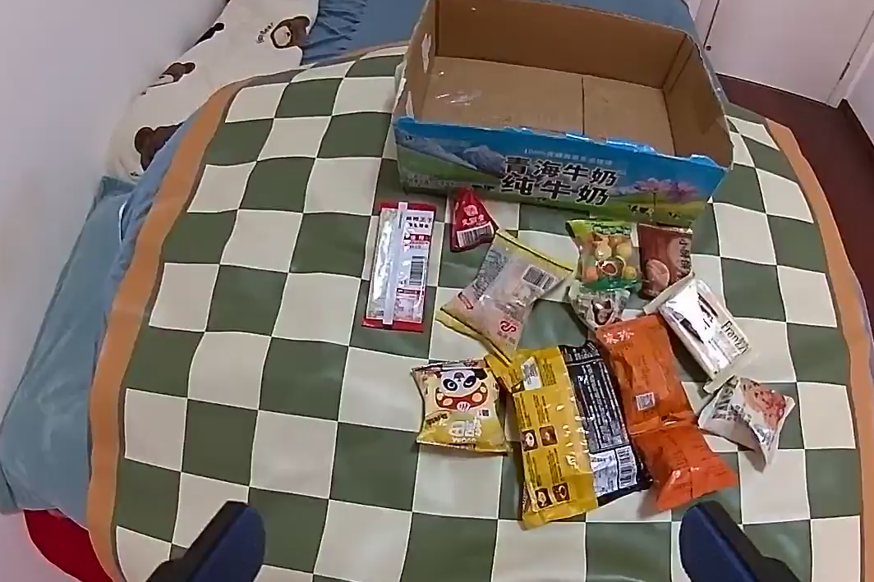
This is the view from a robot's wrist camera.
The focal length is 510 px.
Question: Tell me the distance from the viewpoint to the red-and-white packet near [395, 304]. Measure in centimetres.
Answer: Depth: 47.8 cm.

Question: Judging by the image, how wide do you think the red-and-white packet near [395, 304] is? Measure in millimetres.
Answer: Approximately 55 mm.

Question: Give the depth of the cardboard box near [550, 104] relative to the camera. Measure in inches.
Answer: The cardboard box near [550, 104] sits about 22.4 in away.

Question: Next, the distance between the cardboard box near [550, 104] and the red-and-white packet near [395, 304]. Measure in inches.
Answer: Close to 12.8 in.

